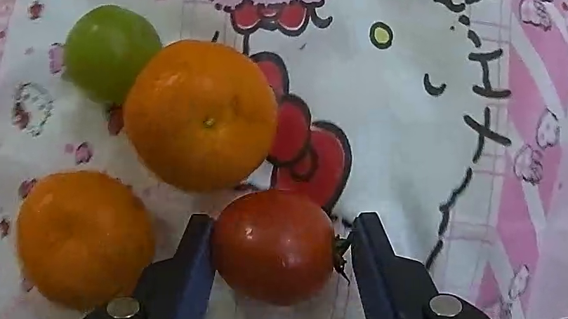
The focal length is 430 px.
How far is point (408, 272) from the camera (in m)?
0.09
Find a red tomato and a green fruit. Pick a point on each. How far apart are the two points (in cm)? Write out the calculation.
Red tomato: pixel (272, 247), depth ≈ 10.6 cm
Green fruit: pixel (105, 61), depth ≈ 12.5 cm
Gap in the image plane ≈ 7.2 cm
Depth gap = 12.5 - 10.6 = 1.9 cm
Straight-line distance = sqrt(gap in the image plane^2 + depth gap^2) = sqrt(7.2^2 + 1.9^2) = 7.4 cm
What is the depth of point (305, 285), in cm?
11.0
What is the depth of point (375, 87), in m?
0.14
